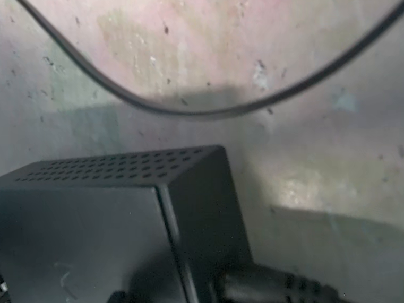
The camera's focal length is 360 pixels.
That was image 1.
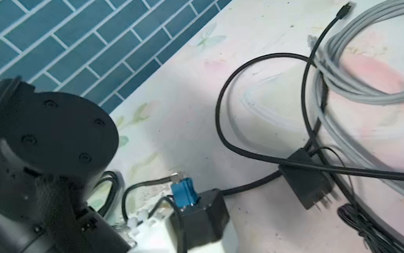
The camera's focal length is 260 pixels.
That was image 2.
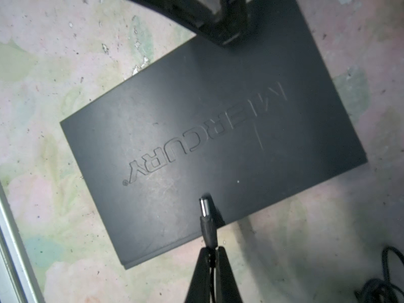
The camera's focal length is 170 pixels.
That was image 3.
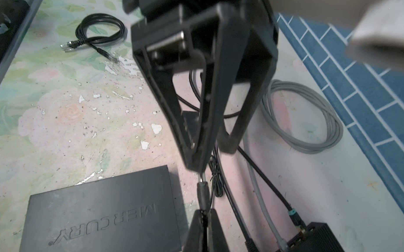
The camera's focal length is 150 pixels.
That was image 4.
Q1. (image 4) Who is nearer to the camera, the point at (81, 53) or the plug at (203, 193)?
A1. plug at (203, 193)

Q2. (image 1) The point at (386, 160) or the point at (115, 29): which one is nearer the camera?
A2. point at (386, 160)

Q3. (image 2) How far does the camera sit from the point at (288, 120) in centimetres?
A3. 33.9

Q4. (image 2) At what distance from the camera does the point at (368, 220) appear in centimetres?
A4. 20.9

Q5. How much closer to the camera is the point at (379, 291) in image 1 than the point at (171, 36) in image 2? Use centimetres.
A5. 63.5

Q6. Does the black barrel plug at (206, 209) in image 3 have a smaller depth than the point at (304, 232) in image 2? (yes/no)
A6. yes

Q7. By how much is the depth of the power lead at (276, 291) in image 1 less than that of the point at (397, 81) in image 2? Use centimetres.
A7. 18.8

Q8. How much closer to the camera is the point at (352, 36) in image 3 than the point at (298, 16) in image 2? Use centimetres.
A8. 36.0

